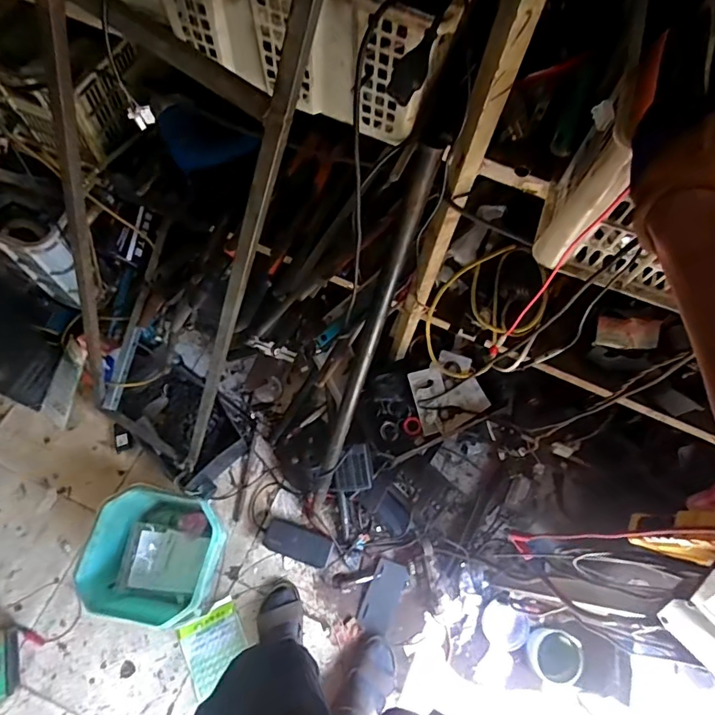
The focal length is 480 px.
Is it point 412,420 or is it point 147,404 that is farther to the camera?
point 147,404

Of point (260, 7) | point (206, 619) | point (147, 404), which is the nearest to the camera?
point (260, 7)

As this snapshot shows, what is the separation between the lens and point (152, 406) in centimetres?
138.3

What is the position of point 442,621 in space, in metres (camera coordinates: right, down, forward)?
(0.218, 0.683, 1.250)

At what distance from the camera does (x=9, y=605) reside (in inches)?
47.53

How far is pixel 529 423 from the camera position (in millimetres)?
1358

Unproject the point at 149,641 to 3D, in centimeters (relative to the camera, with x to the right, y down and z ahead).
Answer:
(-52.0, 70.9, 120.8)

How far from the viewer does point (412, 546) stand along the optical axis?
128.1cm

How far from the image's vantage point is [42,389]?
1361 mm

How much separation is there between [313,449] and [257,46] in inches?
40.07

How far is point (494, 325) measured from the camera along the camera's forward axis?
94.0 cm

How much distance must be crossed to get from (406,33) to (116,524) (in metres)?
1.16

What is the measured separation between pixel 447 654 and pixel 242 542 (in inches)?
23.84

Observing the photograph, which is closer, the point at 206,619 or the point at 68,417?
the point at 206,619

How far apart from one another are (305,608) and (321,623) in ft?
0.19

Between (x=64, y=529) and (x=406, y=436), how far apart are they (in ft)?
3.10

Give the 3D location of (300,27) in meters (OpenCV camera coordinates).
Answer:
(-0.049, -0.284, 0.416)

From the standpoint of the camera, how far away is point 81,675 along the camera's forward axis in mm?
1173

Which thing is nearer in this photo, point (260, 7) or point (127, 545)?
point (260, 7)

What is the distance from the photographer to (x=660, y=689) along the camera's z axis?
118.6 cm

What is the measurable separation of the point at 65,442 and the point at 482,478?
1187mm

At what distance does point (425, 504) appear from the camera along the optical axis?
1.22 metres

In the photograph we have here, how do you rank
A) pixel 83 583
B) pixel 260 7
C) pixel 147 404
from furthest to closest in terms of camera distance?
1. pixel 147 404
2. pixel 83 583
3. pixel 260 7
